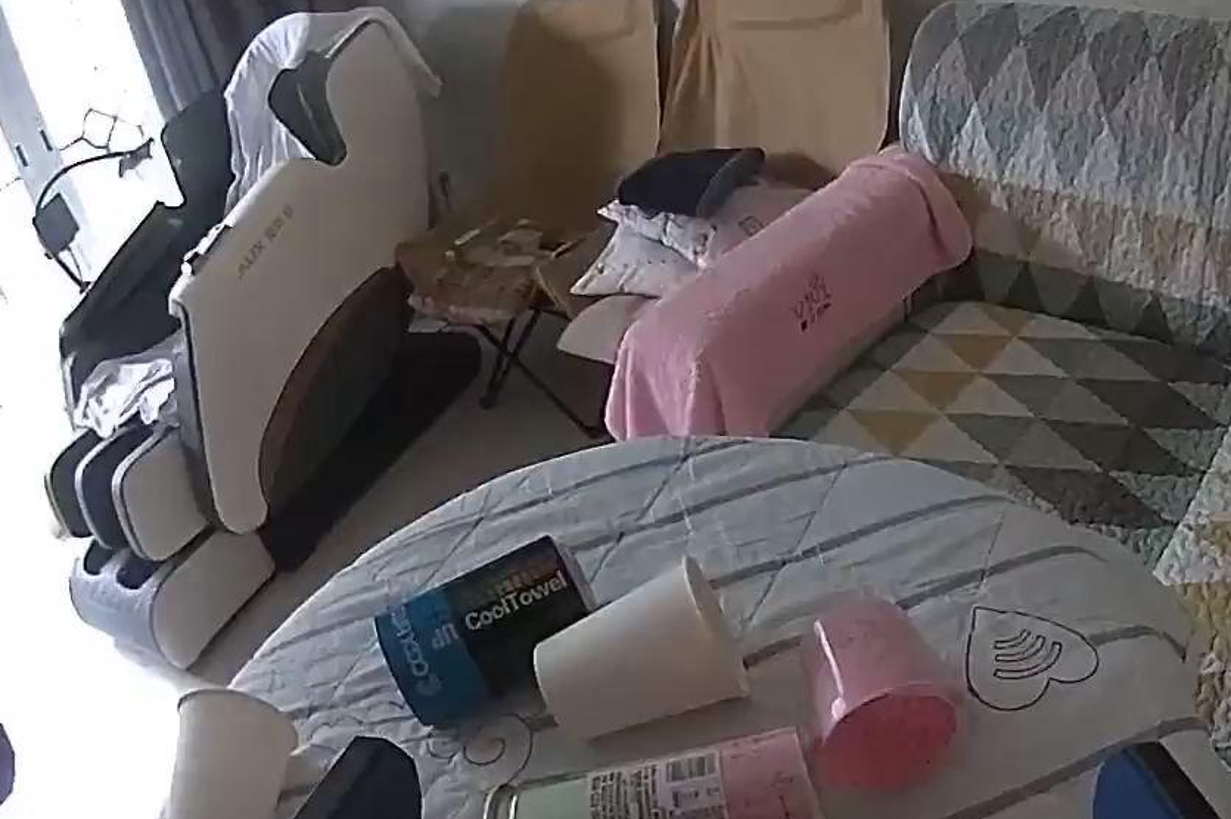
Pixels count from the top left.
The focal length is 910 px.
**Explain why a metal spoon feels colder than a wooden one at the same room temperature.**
Metal conducts heat away from your hand faster than wood does.

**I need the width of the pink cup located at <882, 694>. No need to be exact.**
0.06 meters

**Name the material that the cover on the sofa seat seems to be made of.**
quilted fabric

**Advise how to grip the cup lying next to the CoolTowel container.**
gently, without crushing its sides

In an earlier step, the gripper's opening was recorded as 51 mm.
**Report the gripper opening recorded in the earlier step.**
51 mm

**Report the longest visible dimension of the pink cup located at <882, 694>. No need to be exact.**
0.09 meters

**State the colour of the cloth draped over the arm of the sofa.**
pink

